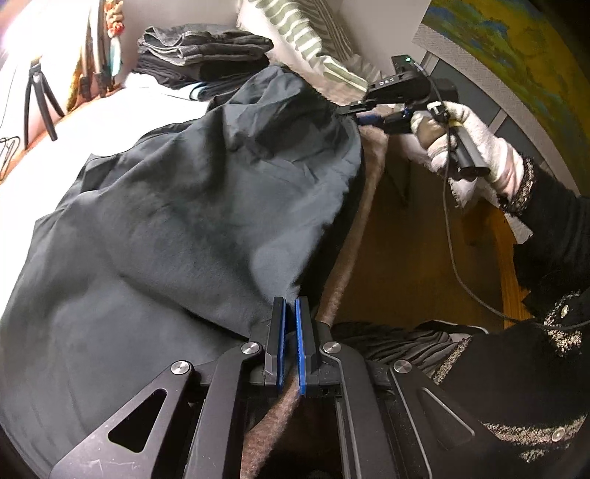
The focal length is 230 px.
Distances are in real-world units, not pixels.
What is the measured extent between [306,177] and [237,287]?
0.11m

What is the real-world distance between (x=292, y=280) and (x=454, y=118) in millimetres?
201

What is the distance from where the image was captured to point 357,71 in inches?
27.27

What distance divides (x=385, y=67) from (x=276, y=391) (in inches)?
59.05

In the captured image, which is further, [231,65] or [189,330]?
[231,65]

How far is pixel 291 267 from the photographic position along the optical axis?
13.2 cm

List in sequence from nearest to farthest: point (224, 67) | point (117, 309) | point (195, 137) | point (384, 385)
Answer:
point (384, 385)
point (117, 309)
point (195, 137)
point (224, 67)

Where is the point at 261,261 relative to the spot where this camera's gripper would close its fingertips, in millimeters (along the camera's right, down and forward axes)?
(-19, -26, 10)

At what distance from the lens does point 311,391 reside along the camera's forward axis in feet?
0.21

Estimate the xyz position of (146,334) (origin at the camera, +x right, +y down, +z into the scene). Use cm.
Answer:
(-8.3, 4.9, 10.4)

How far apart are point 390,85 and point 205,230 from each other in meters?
0.23

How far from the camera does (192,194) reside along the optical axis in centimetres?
14.8

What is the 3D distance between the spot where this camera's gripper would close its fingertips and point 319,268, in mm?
35

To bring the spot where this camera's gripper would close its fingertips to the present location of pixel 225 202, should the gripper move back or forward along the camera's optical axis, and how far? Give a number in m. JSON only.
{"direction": "forward", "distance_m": 0.030}

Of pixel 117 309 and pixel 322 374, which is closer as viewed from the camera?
pixel 322 374

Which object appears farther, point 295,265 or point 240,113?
point 240,113

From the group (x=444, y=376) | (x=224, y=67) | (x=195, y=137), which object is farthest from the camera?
(x=224, y=67)

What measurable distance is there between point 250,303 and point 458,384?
272 mm

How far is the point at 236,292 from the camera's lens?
0.416 ft

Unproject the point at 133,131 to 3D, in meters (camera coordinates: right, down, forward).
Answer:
(-0.210, -0.153, 0.219)

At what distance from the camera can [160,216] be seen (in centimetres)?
12.9

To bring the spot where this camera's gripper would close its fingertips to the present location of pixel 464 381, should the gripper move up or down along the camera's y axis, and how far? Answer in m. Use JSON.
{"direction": "down", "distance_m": 0.132}

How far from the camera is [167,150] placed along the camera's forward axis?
0.15m

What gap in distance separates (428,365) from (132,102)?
0.61 meters

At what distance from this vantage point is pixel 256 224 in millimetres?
158

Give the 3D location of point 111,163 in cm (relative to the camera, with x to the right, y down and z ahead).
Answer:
(-16.4, -7.6, 14.8)

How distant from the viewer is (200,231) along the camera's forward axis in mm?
139
